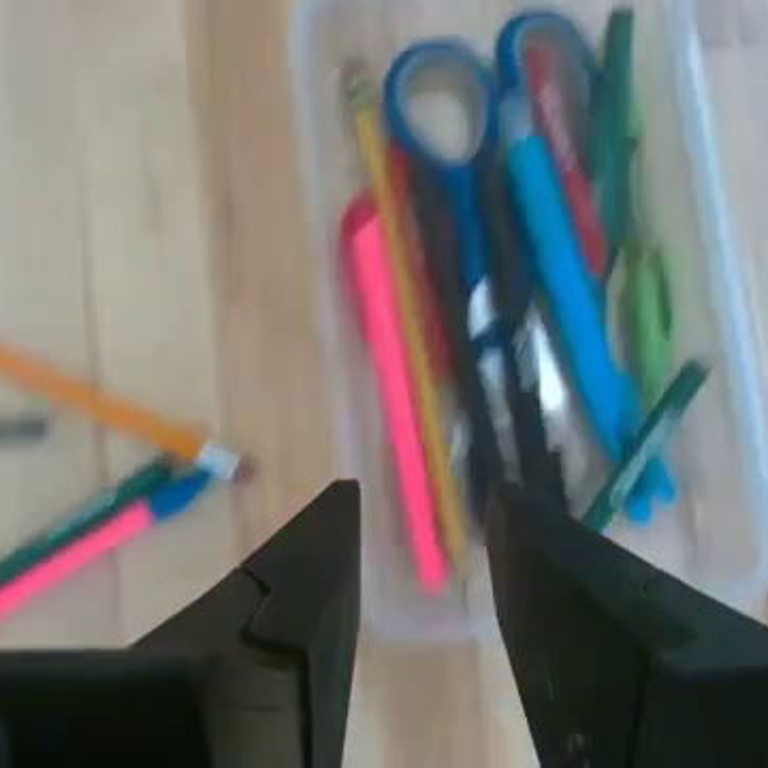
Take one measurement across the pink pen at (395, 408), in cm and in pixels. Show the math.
Real size ≈ 13.9 cm
Opposite edges: (354, 200), (433, 592)
Apparent size = √((433 − 354)² + (592 − 200)²) = 400 px
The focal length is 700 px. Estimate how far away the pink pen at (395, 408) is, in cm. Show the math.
Distance from the camera = focal length × real size / apparent size = 700 × 13.9 / 400 = 24.3 cm
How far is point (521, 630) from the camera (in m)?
0.089
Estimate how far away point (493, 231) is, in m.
0.237
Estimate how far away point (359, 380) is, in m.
0.248
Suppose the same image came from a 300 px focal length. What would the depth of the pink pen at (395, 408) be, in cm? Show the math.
Distance from the camera = focal length × real size / apparent size = 300 × 13.9 / 400 = 10.4 cm
